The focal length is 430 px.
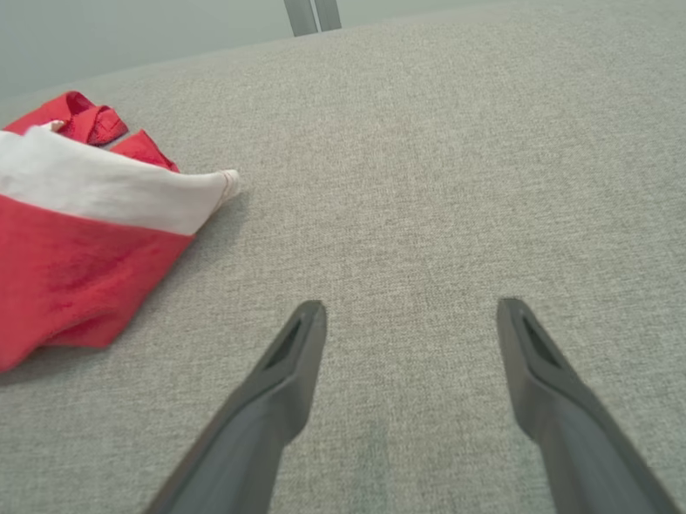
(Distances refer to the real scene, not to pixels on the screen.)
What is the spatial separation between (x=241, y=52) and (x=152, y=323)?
0.290 metres

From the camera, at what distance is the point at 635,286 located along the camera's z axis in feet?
0.485

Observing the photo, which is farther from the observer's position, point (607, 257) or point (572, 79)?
point (572, 79)

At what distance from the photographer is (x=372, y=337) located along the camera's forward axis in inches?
6.17

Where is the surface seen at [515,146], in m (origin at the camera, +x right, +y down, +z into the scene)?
(0.086, -0.055, 0.209)

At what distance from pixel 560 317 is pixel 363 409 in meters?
0.077

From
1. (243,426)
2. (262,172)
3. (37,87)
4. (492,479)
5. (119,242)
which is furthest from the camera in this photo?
(37,87)

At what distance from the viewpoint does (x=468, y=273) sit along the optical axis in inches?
6.53

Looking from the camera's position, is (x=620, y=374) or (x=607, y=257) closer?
(x=620, y=374)

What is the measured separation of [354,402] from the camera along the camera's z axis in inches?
5.67

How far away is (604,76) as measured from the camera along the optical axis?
24.0 centimetres

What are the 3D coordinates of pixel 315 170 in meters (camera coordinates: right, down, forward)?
(-0.014, -0.044, 0.225)

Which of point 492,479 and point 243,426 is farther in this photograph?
point 492,479

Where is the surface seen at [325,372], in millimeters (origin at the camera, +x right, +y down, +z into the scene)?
(-6, 41, 152)

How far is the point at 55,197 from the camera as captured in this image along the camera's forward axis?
0.558 ft

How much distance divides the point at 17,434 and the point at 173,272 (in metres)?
0.080

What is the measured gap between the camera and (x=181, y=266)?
0.199 metres

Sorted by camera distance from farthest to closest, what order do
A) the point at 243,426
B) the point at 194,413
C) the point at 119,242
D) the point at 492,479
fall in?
the point at 119,242
the point at 194,413
the point at 492,479
the point at 243,426

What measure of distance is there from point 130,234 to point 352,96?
0.522ft

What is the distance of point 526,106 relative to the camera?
0.756 ft

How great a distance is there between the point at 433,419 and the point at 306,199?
120mm

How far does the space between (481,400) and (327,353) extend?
0.057 m

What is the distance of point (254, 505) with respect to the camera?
0.066 metres
